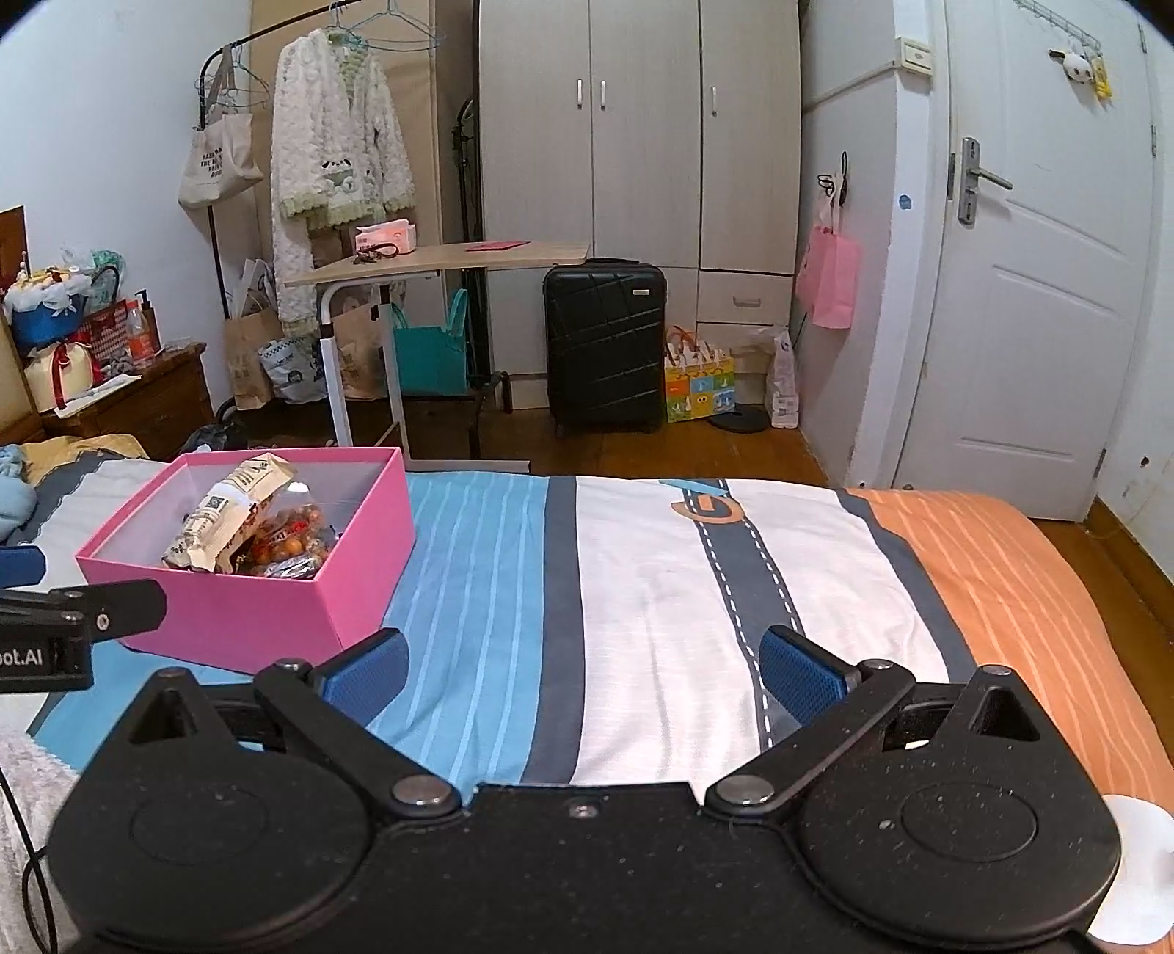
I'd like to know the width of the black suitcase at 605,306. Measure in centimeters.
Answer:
I'd say 33 cm.
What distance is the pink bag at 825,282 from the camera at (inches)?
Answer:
About 48 in.
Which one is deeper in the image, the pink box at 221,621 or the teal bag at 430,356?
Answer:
The farther one is the teal bag.
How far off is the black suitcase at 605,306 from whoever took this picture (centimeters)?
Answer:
146 cm.
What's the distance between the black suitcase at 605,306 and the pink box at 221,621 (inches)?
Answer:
roughly 53 in
